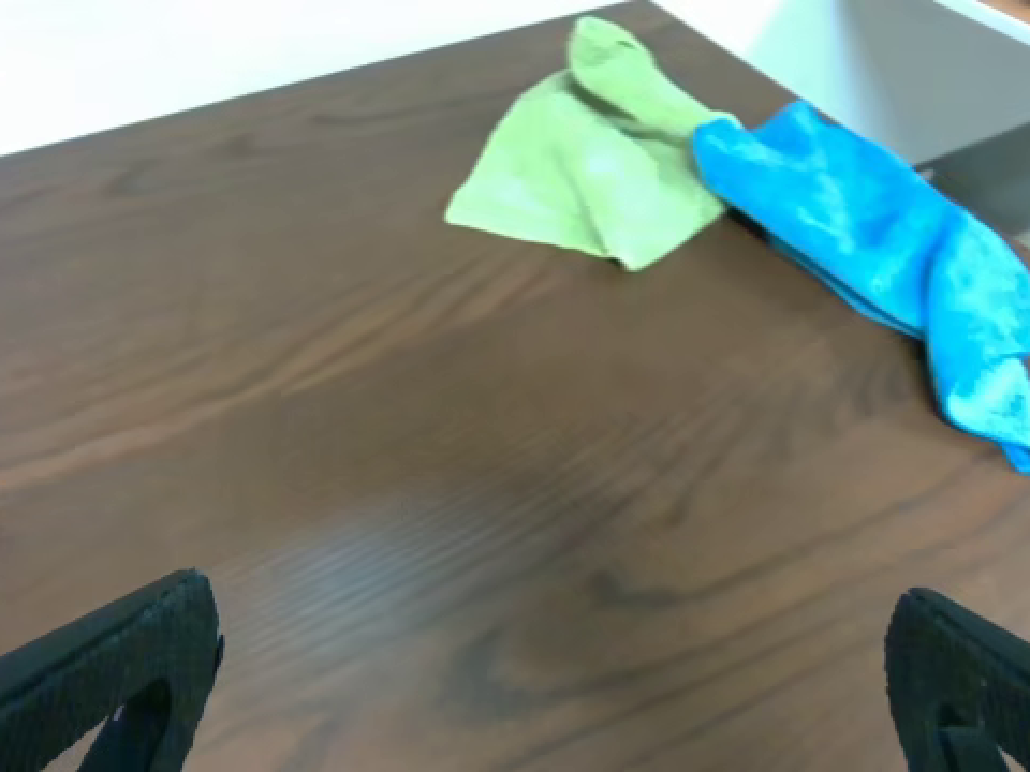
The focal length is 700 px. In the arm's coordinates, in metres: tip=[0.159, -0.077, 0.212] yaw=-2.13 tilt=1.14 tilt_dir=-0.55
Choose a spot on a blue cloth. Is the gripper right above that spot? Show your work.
Blue cloth: pixel (895, 247)
Spot straight below the gripper: below the image
Offset right in the image ≈ 0.206 m
Offset up in the image ≈ 0.307 m
Image right, in the arm's axes = (cos(yaw), sin(yaw)) = (cos(-2.13), sin(-2.13)) = (-0.531, -0.848)
Image up, in the arm's axes = (-sin(yaw), cos(yaw)) = (0.848, -0.531)
Move = offset right × image right + offset up × image up = 0.206 × (-0.531, -0.848) + 0.307 × (0.848, -0.531) = (0.151, -0.338) m
Goal = tip + move = (0.159, -0.077) + (0.151, -0.338) = (0.310, -0.415) m
Length of the move = √(0.151² + (-0.338)²) = 0.370 m
Lined up (within 0.02 m)? 0.370 ≥ 0.02, so no
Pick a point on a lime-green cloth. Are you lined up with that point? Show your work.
Lime-green cloth: pixel (582, 183)
Spot straight below the gripper: below the image
Offset right in the image ≈ 0.016 m
Offset up in the image ≈ 0.395 m
Image right, in the arm's axes = (cos(yaw), sin(yaw)) = (cos(-2.13), sin(-2.13)) = (-0.531, -0.848)
Image up, in the arm's axes = (-sin(yaw), cos(yaw)) = (0.848, -0.531)
Move = offset right × image right + offset up × image up = 0.016 × (-0.531, -0.848) + 0.395 × (0.848, -0.531) = (0.326, -0.223) m
Goal = tip + move = (0.159, -0.077) + (0.326, -0.223) = (0.485, -0.300) m
Length of the move = √(0.326² + (-0.223)²) = 0.395 m
Lined up (within 0.02 m)? 0.395 ≥ 0.02, so no
